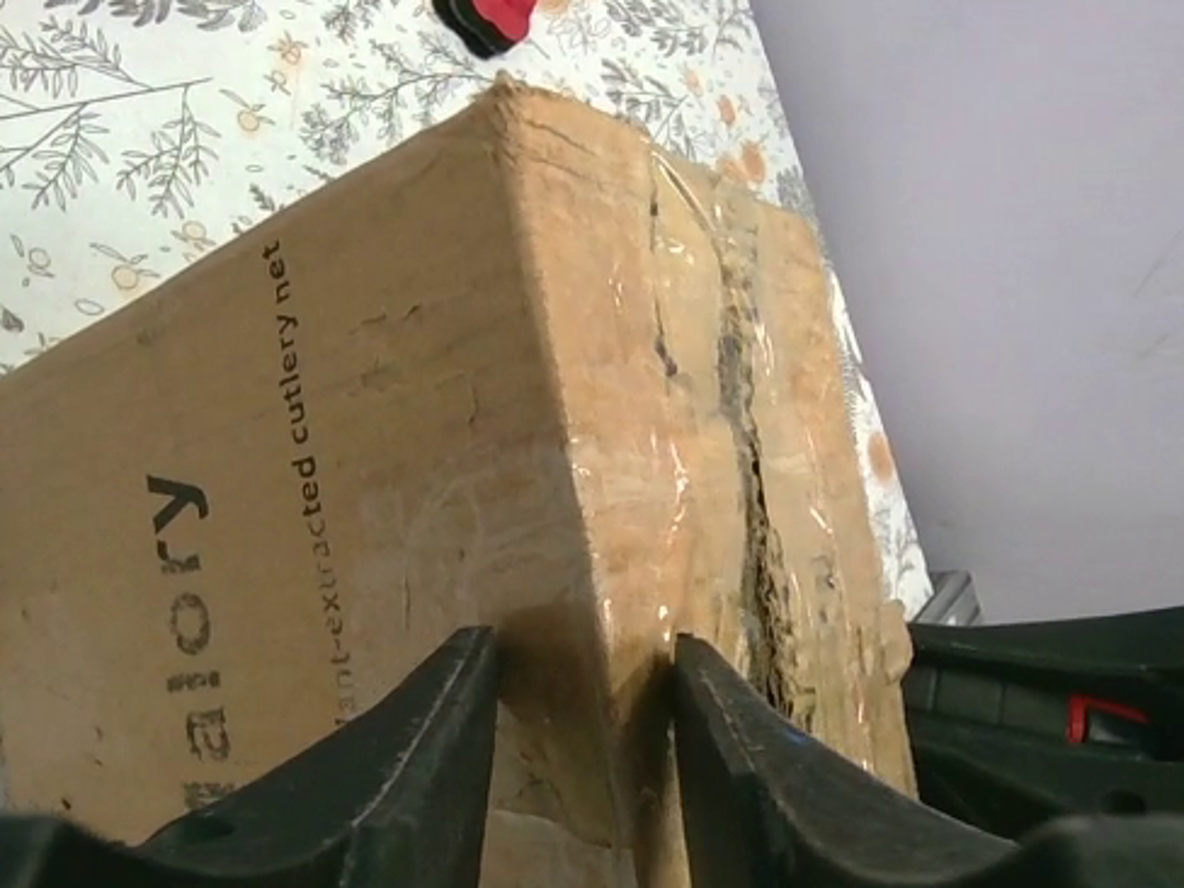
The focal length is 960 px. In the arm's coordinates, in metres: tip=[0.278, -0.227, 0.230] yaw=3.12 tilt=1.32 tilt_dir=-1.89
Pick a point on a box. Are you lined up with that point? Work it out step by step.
Box: pixel (510, 384)
Spot straight below the gripper: (65, 737)
Gap right in the picture ≈ -0.025 m, ignoring height (the point only appears right of the landing spot because of the viewpoint)
Gap up in the picture ≈ 0.034 m
Picture right, in the arm's axes = (cos(yaw), sin(yaw)) = (cos(3.12), sin(3.12)) = (-1.000, 0.022)
Picture up, in the arm's axes = (-sin(yaw), cos(yaw)) = (-0.022, -1.000)
Move = gap right × picture right + gap up × picture up = -0.025 × (-1.000, 0.022) + 0.034 × (-0.022, -1.000) = (0.024, -0.035) m
Goal = tip + move = (0.278, -0.227) + (0.024, -0.035) = (0.302, -0.262) m
Length of the move = √(0.024² + (-0.035)²) = 0.042 m
Lined up (within 0.02 m)? 0.042 ≥ 0.02, so no
